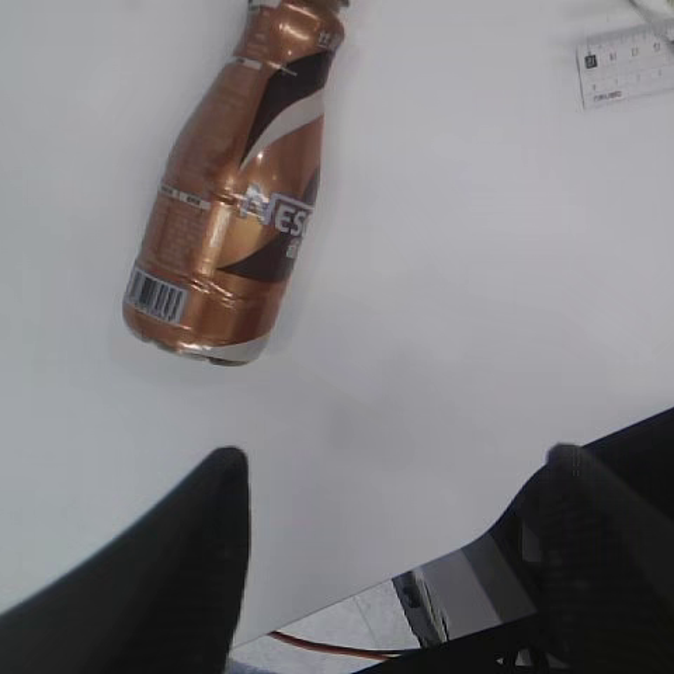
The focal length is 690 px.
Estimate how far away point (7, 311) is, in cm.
29.5
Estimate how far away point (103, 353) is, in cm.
30.4
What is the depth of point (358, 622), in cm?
111.1
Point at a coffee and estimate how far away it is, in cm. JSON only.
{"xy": [235, 211], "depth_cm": 24.7}
